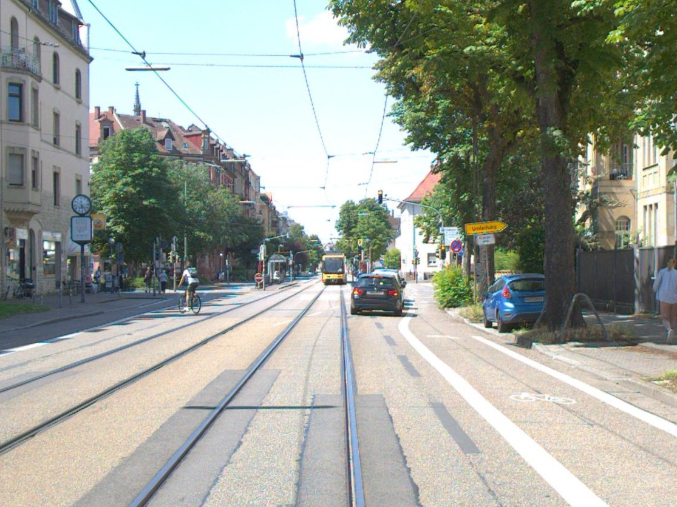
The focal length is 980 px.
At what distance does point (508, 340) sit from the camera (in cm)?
2245

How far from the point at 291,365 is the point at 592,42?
1007cm

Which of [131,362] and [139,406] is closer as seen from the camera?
[139,406]

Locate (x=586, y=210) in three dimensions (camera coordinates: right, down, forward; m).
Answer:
(13.21, -2.17, 52.00)

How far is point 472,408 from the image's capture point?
10.8m

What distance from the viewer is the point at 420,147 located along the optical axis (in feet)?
144

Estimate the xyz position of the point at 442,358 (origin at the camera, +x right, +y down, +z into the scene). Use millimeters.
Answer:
(1844, 1771, 17369)

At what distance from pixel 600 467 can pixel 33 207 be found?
47281 millimetres

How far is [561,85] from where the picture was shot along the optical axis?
2273 cm

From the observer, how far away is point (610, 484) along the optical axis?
6891 millimetres

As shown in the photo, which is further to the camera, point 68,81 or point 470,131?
point 68,81

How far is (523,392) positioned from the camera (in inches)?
495

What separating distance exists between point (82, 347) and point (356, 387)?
10.1m

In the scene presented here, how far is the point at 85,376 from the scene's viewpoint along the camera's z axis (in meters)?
14.5

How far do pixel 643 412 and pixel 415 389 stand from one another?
286 cm

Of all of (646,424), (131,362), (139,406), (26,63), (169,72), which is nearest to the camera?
(646,424)

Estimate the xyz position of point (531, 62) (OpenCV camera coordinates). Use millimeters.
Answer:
(4301, -4067, 21791)

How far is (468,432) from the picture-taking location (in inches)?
353

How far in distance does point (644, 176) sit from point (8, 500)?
45087 mm

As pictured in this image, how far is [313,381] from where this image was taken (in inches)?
529

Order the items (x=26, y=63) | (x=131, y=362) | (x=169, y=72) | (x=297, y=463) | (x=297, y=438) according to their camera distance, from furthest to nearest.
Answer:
(x=26, y=63), (x=169, y=72), (x=131, y=362), (x=297, y=438), (x=297, y=463)

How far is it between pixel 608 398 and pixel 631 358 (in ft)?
16.4

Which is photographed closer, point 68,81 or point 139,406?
point 139,406
